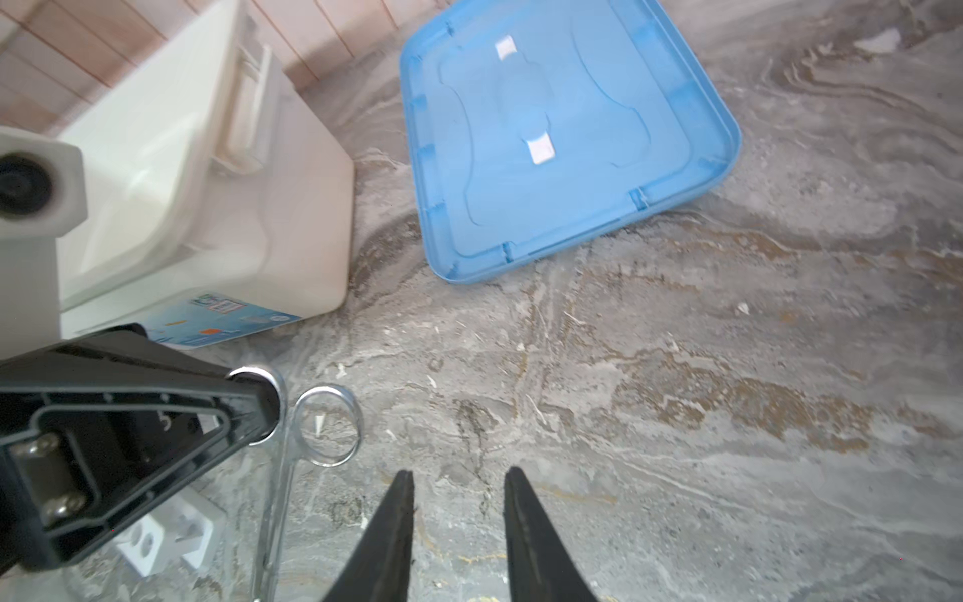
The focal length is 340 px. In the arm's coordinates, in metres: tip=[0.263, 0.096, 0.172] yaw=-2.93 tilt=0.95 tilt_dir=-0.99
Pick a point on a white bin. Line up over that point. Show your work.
White bin: pixel (208, 249)
Spot straight below the gripper: (559, 461)
Offset right in the image ≈ -0.184 m
Offset up in the image ≈ 0.121 m
Image right, in the arm's axes = (cos(yaw), sin(yaw)) = (cos(-2.93), sin(-2.93)) = (-0.978, -0.210)
Image up, in the arm's axes = (-sin(yaw), cos(yaw)) = (0.210, -0.978)
Move = offset right × image right + offset up × image up = -0.184 × (-0.978, -0.210) + 0.121 × (0.210, -0.978) = (0.205, -0.080) m
New position = tip + move = (0.263, 0.096) + (0.205, -0.080) = (0.468, 0.016) m
Distance to move = √(0.205² + (-0.080)²) = 0.220 m
Lined up to begin with (within 0.02 m)? 0.220 ≥ 0.02, so no
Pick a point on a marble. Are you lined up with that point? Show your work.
Marble: pixel (710, 372)
Spot straight below the gripper: (559, 461)
Offset right in the image ≈ 0.096 m
Offset up in the image ≈ 0.047 m
Image right, in the arm's axes = (cos(yaw), sin(yaw)) = (cos(-2.93), sin(-2.93)) = (-0.978, -0.210)
Image up, in the arm's axes = (-sin(yaw), cos(yaw)) = (0.210, -0.978)
Move = offset right × image right + offset up × image up = 0.096 × (-0.978, -0.210) + 0.047 × (0.210, -0.978) = (-0.084, -0.066) m
New position = tip + move = (0.263, 0.096) + (-0.084, -0.066) = (0.179, 0.030) m
Distance to move = √((-0.084)² + (-0.066)²) = 0.107 m
Lined up (within 0.02 m)? 0.107 ≥ 0.02, so no
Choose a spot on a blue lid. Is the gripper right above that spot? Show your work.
Blue lid: pixel (573, 128)
Spot straight below the gripper: (559, 461)
Offset right in the image ≈ 0.043 m
Offset up in the image ≈ 0.248 m
Image right, in the arm's axes = (cos(yaw), sin(yaw)) = (cos(-2.93), sin(-2.93)) = (-0.978, -0.210)
Image up, in the arm's axes = (-sin(yaw), cos(yaw)) = (0.210, -0.978)
Move = offset right × image right + offset up × image up = 0.043 × (-0.978, -0.210) + 0.248 × (0.210, -0.978) = (0.010, -0.252) m
New position = tip + move = (0.263, 0.096) + (0.010, -0.252) = (0.273, -0.156) m
Distance to move = √(0.010² + (-0.252)²) = 0.252 m
Lined up (within 0.02 m)? 0.252 ≥ 0.02, so no
